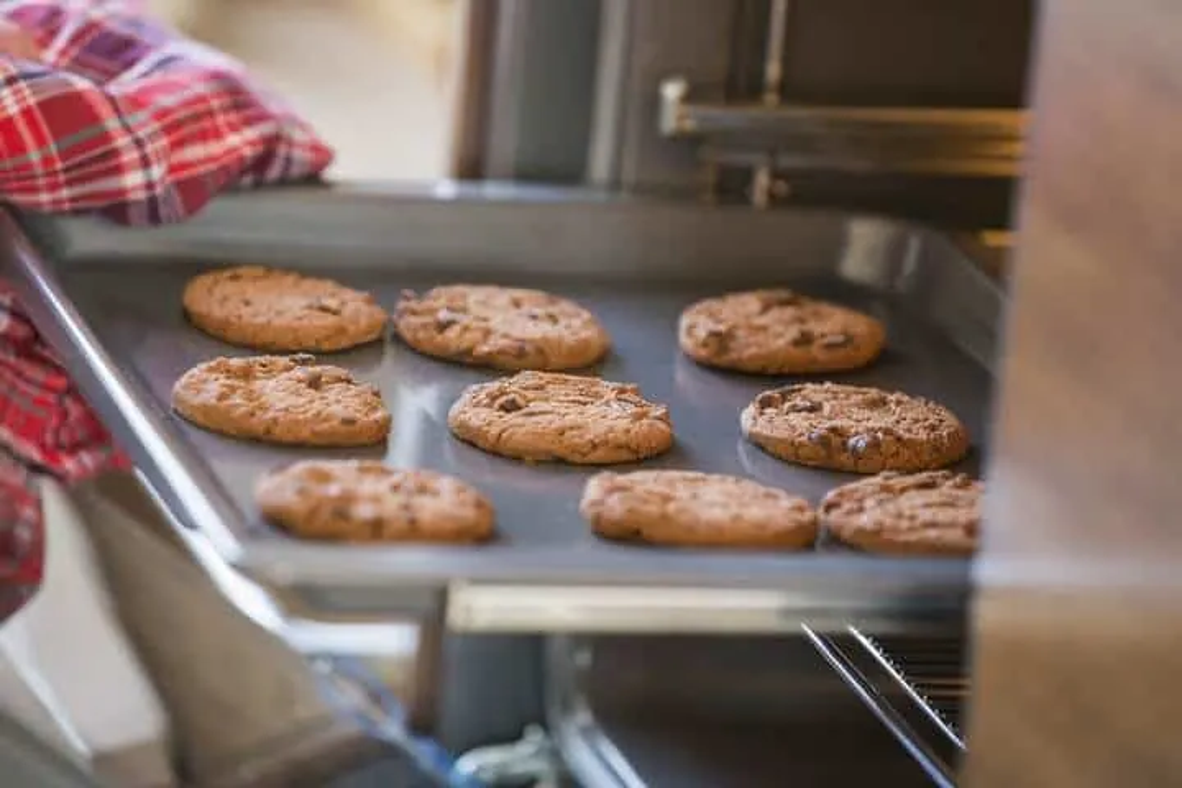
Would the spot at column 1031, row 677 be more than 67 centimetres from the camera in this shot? Yes
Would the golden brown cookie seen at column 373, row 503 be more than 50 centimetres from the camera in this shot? Yes
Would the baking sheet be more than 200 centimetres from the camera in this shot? No
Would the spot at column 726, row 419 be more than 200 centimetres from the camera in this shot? No
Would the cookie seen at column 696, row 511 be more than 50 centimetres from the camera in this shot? Yes
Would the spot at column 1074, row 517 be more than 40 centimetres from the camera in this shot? Yes
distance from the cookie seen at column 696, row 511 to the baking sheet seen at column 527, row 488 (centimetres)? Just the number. 8.9
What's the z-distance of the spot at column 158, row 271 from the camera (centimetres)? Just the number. 134.0
